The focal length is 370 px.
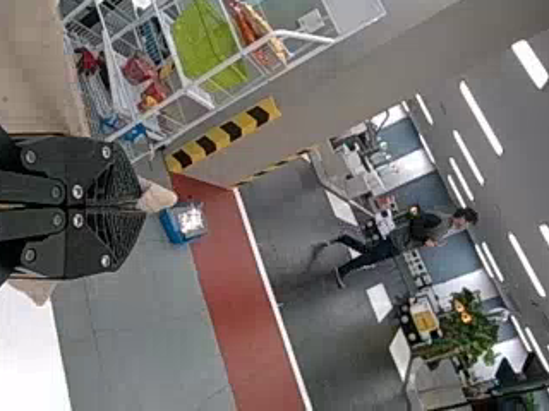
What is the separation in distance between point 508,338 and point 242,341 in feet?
30.999

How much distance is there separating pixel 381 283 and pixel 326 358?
174.85 inches

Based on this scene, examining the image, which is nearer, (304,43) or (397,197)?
(304,43)

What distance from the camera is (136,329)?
1592 millimetres

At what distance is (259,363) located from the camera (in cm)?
235.2

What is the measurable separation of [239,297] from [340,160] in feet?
16.497

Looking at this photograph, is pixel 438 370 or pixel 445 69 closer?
pixel 445 69

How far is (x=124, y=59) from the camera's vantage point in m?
2.179

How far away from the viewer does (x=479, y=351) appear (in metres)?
7.261

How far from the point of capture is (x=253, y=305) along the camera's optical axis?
259.3cm

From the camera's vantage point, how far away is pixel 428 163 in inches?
413.89

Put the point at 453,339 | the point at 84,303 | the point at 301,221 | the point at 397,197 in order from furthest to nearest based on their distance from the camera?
the point at 397,197, the point at 453,339, the point at 301,221, the point at 84,303

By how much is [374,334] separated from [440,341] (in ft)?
9.664

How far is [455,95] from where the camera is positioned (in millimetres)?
6348

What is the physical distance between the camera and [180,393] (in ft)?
5.444

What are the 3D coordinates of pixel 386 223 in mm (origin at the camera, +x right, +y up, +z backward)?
(2774, -447, -9254)

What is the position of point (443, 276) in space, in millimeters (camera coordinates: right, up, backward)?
(4848, -2048, -10742)

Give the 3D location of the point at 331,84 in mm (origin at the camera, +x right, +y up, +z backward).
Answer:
(321, 678, -2088)

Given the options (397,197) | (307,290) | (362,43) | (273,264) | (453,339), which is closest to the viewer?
(362,43)

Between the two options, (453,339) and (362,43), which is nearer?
(362,43)

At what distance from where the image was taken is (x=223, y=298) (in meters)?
2.307

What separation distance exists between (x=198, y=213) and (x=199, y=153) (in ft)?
1.309

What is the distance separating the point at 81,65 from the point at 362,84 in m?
1.515
